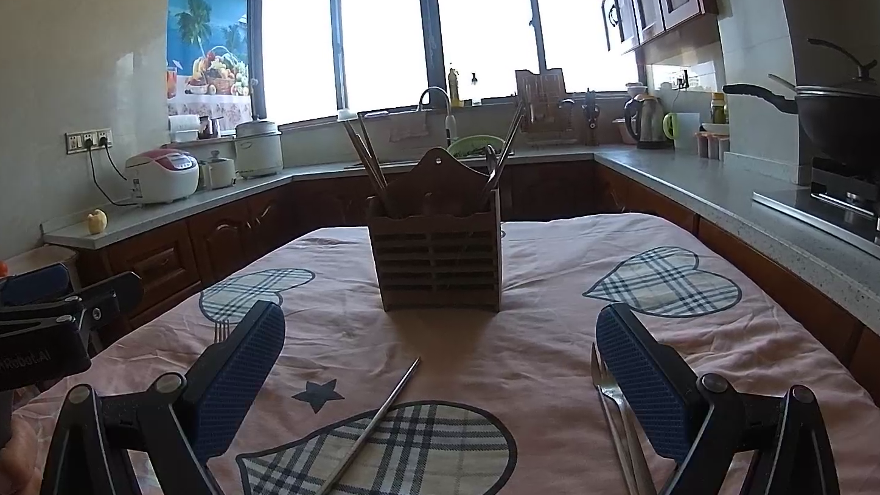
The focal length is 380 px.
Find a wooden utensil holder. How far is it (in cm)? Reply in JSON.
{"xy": [442, 261], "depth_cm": 42.2}
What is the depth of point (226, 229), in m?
1.313
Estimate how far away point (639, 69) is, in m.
2.037
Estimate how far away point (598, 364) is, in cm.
28.1
